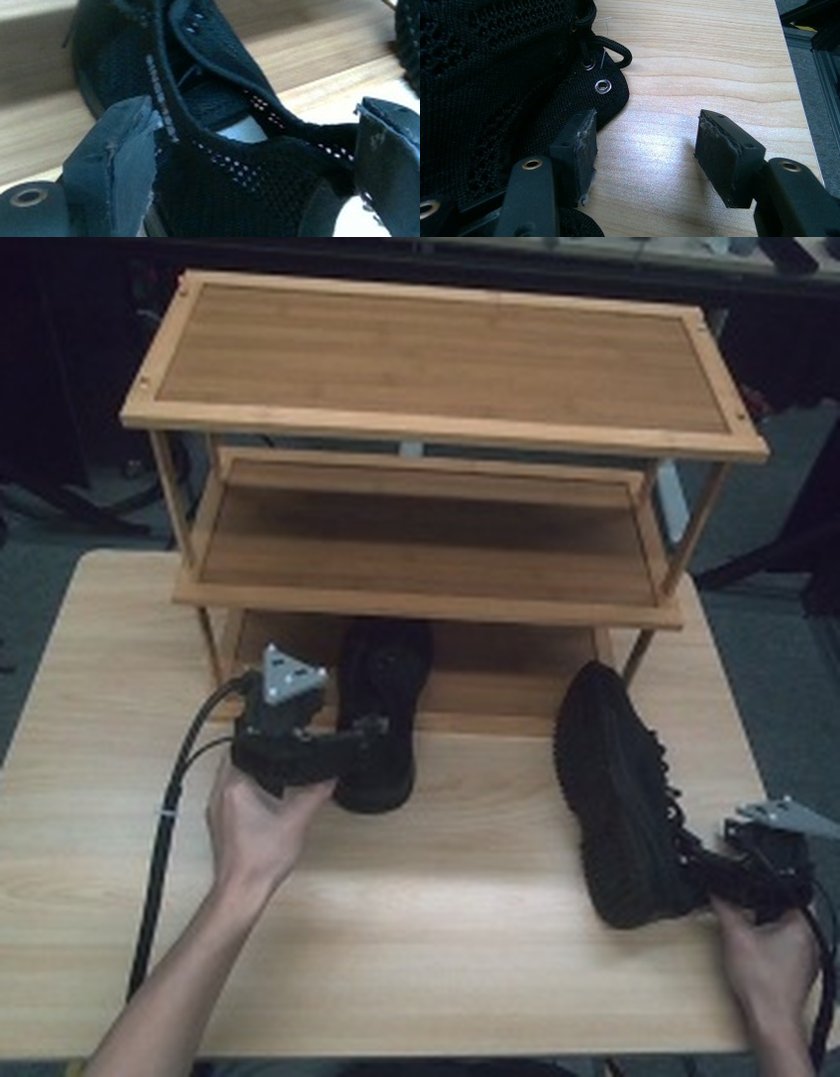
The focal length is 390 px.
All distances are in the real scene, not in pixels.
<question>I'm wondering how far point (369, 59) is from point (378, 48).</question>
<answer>about 19 mm</answer>
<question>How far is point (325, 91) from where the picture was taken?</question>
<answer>about 291 mm</answer>
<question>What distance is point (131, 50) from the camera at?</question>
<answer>about 197 mm</answer>
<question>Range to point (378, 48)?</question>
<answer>about 336 mm</answer>
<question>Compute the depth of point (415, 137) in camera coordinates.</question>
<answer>about 79 mm</answer>
